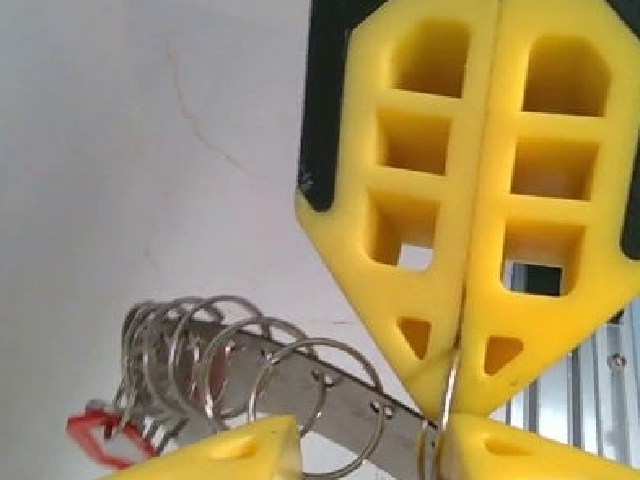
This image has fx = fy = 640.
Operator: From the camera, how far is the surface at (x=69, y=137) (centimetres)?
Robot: 52.3
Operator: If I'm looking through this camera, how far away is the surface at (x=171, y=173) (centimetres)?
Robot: 50.9
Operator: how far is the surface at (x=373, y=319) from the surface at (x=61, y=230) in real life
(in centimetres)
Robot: 42.8
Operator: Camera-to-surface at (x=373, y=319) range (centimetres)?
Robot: 9.2
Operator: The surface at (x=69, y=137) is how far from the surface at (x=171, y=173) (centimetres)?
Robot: 9.2
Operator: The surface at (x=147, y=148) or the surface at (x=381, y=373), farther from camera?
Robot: surface at (x=147, y=148)
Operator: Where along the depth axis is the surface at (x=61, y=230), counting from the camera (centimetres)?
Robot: 47.3
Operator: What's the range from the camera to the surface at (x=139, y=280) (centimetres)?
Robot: 45.4
